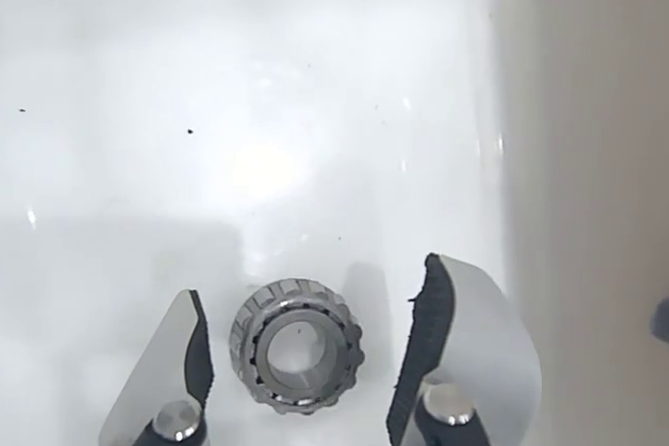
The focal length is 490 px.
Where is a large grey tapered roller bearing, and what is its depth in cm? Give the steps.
Location: (294, 339)
Endpoints: (248, 298), (343, 392)
Apparent span = sqrt((343 - 248)**2 + (392 - 298)**2) = 134 px
True span ~ 3.9 cm
Depth = focal length * true span / apparent span = 490 * 3.9 / 134 = 14.3 cm
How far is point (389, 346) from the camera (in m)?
0.15
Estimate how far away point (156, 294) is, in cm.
14.0
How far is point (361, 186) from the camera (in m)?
0.14
